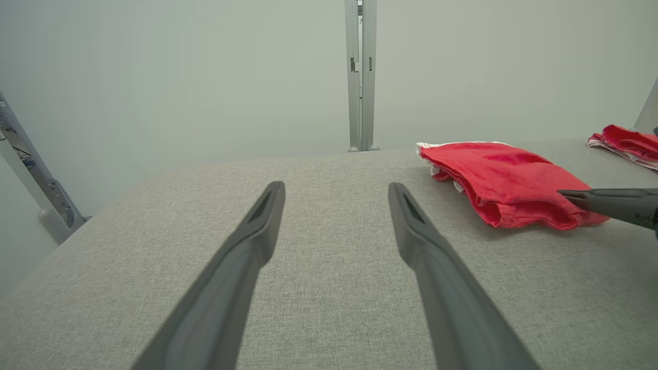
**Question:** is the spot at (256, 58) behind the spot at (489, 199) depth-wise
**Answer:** yes

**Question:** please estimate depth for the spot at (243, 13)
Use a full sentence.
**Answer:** The z-distance from the camera to the spot at (243, 13) is 61.2 centimeters.

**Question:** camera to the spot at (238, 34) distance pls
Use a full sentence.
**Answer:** The camera sees the spot at (238, 34) at a depth of 63.4 centimeters.

